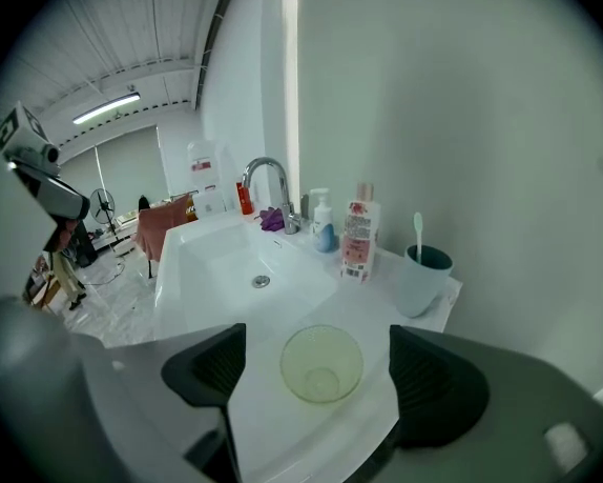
Question: How far away does the spot at pixel (244,275) sit from the point where this was shot? Round it.
Answer: Depth: 60 cm.

Question: Can you tell if the spot at pixel (294,224) is more than 70 cm away from the camera? Write 1 for yes and 0 for no.
Answer: 0

Question: Is the spot at pixel (338,140) less than 20 cm out from the lens? Write 1 for yes and 0 for no.
Answer: 0

Question: Depth estimate for the spot at pixel (307,157), please. Round it.
Answer: Its depth is about 68 cm.

Question: Less than 200 cm between the lens and the spot at pixel (202,154)? Write 1 for yes and 0 for no.
Answer: 1

